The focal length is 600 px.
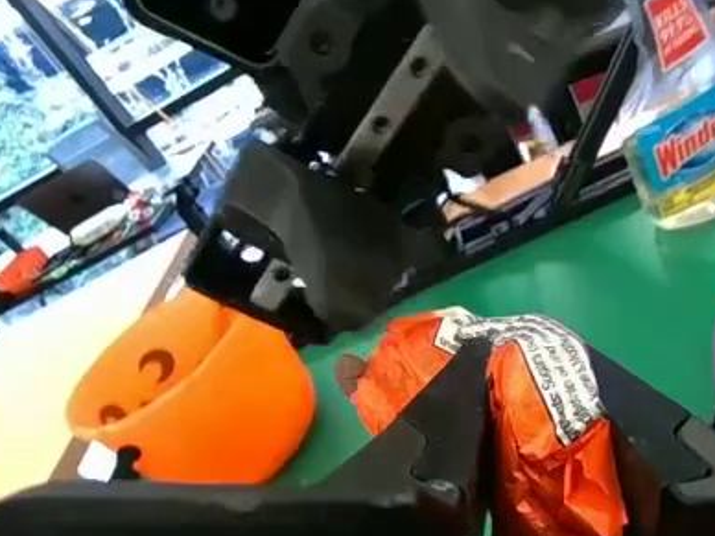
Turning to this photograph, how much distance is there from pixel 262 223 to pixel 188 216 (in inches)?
77.44

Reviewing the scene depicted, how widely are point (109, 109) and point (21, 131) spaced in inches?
17.56

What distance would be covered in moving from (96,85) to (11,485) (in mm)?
2943

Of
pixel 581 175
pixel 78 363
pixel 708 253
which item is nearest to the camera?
pixel 708 253

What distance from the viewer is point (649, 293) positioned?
0.445 meters

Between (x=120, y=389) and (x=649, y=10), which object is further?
(x=120, y=389)

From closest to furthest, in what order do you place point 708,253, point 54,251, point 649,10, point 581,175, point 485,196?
point 649,10
point 708,253
point 581,175
point 485,196
point 54,251

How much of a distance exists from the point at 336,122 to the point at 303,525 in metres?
0.149

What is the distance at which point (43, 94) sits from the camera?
3.253m

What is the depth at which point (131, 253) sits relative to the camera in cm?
193.6

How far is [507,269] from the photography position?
571mm

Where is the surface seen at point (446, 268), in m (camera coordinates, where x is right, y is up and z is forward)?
(0.095, 0.000, 0.619)

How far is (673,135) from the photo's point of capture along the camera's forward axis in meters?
0.432

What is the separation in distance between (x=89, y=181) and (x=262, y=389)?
193.4 cm

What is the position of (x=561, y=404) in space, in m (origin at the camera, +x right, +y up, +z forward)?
(0.027, -0.018, 0.076)

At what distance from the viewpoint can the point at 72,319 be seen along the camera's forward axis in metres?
1.110

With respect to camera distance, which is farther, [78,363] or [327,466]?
[78,363]

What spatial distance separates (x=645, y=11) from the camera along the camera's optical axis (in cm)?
39.8

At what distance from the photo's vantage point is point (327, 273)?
16.4cm

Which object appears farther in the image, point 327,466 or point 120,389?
point 120,389

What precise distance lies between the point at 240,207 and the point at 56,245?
7.215 ft

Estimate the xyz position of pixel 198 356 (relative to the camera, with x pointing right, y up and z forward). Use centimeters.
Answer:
(-15.0, -8.5, 60.4)

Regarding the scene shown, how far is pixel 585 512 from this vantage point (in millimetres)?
68
